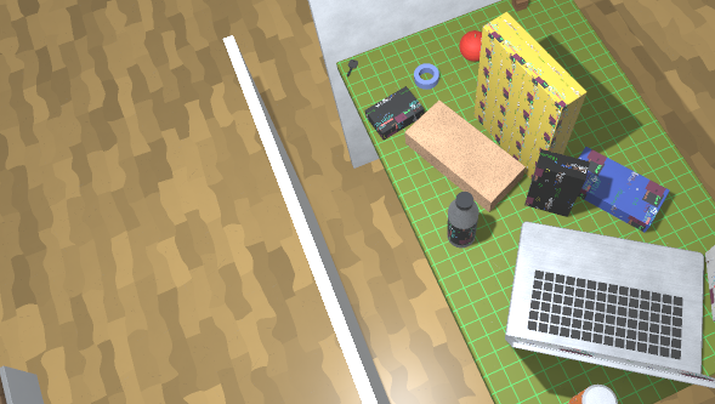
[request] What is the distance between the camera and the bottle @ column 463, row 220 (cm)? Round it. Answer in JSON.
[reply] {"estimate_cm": 110}
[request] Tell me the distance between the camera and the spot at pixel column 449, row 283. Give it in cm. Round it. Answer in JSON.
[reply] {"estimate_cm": 119}
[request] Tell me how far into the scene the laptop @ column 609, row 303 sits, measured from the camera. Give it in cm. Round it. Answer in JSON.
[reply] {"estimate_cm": 113}
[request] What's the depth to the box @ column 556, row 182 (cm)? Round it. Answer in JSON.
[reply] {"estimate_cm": 110}
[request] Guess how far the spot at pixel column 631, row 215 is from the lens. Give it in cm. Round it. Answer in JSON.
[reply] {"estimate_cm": 116}
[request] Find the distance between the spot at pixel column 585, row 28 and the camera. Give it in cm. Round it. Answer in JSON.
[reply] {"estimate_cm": 138}
